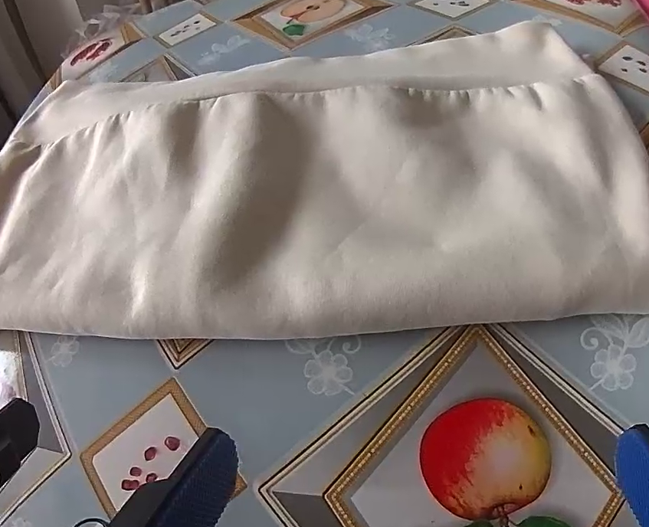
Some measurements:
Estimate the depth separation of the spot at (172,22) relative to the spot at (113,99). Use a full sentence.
The distance from the camera to the spot at (172,22) exceeds that to the spot at (113,99) by 7.0 inches.
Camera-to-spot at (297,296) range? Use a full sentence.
The camera is separated from the spot at (297,296) by 8.2 inches.
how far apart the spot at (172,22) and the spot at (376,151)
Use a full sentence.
Between the spot at (172,22) and the spot at (376,151), the distance is 16.4 inches.
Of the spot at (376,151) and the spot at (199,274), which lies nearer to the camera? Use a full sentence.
For the spot at (376,151) versus the spot at (199,274), closer to the camera is the spot at (199,274).
